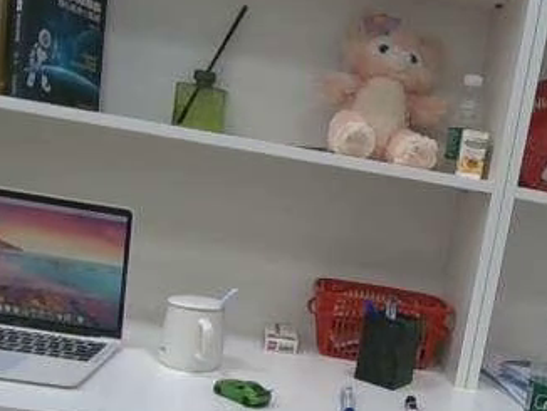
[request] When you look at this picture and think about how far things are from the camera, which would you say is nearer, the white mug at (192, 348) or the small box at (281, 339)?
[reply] The white mug is closest.
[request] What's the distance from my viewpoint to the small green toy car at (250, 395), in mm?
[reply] Around 839 millimeters.
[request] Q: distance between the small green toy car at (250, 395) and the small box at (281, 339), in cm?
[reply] About 29.4 centimeters.
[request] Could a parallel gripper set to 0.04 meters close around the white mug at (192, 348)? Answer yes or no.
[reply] No
